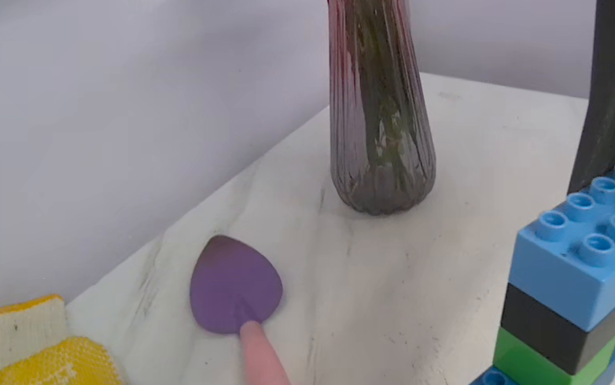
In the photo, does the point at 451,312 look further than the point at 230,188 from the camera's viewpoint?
No

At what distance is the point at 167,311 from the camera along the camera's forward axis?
1.503 feet

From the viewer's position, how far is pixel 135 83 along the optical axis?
539 mm

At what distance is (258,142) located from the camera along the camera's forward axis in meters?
0.666

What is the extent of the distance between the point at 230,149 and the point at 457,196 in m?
0.261

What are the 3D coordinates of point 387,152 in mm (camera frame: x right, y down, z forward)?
(75, -33, 489)

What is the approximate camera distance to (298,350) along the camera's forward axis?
393 mm

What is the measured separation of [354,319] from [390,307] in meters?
0.030

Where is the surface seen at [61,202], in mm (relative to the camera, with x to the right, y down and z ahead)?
(-200, 13, 505)

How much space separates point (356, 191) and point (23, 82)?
268mm

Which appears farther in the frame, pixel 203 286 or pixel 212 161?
pixel 212 161

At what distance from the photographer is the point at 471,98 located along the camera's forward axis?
2.252 feet

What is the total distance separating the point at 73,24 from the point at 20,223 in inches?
6.07

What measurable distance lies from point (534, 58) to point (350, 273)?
45.2cm

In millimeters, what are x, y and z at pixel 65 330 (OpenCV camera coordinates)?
(-183, 104, 452)

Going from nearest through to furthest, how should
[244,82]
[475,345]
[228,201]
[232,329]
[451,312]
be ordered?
1. [475,345]
2. [451,312]
3. [232,329]
4. [228,201]
5. [244,82]

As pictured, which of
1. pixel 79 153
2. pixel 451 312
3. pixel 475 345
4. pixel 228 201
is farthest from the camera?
pixel 228 201

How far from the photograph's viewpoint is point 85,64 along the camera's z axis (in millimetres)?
504

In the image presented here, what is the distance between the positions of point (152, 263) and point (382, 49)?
0.270 m

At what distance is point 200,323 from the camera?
0.430m

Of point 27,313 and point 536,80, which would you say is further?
point 536,80

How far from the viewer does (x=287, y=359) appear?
388mm

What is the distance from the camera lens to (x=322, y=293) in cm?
44.0
